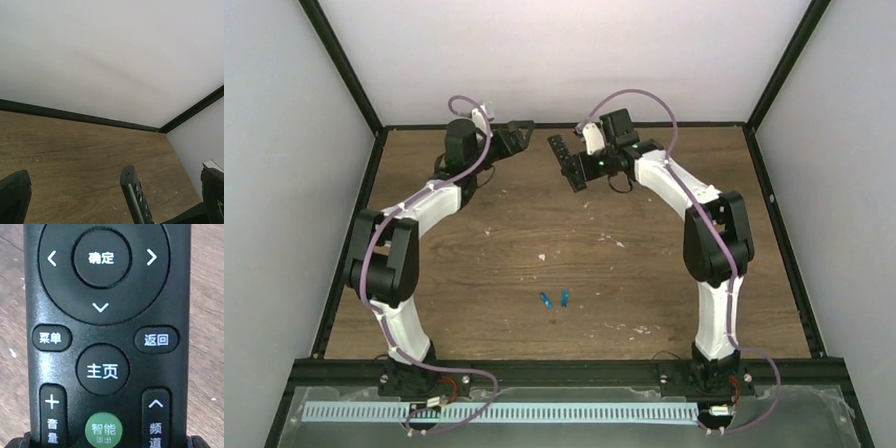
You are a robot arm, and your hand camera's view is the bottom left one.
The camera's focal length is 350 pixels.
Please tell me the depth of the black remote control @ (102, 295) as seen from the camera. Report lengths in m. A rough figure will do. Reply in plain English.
The z-distance from the camera to the black remote control @ (102, 295) is 0.08 m.

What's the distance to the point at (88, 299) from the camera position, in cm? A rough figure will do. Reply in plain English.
From the lens, the point at (88, 299) is about 8 cm away.

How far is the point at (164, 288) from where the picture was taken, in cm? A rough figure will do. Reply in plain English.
The depth of the point at (164, 288) is 8 cm.

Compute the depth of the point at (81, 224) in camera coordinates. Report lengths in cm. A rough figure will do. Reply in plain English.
Seen from the camera, the point at (81, 224) lies at a depth of 8 cm.

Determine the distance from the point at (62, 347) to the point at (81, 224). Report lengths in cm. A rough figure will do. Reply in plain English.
The distance separating the point at (62, 347) and the point at (81, 224) is roughly 3 cm.

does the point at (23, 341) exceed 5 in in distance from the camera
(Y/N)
Y

